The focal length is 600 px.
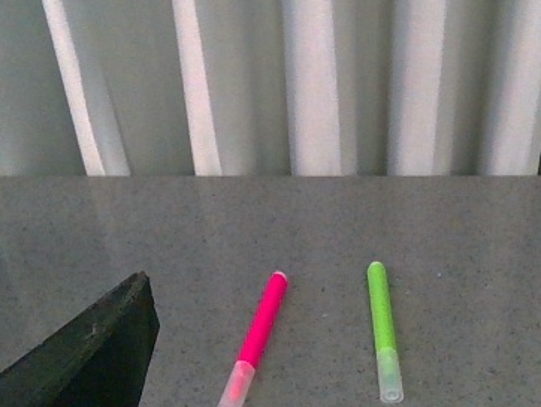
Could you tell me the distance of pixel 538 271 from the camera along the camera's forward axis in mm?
505

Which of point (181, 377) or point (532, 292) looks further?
point (532, 292)

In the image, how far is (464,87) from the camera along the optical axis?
0.621 metres

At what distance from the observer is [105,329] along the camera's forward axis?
87mm

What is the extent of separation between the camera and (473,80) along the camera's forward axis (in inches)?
24.41

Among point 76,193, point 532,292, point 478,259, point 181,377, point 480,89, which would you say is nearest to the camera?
point 181,377

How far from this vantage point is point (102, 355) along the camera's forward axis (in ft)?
0.282

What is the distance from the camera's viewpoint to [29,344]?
0.486 metres

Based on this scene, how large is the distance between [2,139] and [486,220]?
0.538m

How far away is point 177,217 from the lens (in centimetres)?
62.3

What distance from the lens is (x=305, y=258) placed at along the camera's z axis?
54.9 cm

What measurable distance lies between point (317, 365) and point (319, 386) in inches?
0.73

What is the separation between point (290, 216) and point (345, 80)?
0.153 m

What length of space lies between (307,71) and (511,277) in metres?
0.287

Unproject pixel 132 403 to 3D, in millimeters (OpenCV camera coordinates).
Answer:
(-21, 30, 97)

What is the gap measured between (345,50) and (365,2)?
53 mm

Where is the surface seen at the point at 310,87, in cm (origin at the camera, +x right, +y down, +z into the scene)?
(4.2, -12.3, 62.2)

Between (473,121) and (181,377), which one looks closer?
(181,377)

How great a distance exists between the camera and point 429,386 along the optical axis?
414 millimetres

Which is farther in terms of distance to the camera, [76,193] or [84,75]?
[76,193]

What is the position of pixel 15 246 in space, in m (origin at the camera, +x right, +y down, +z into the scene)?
(-0.241, 0.039, 0.602)

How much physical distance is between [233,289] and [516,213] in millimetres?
294

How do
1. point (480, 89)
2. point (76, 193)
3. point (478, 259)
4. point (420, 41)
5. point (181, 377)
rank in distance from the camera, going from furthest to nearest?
point (76, 193), point (480, 89), point (420, 41), point (478, 259), point (181, 377)
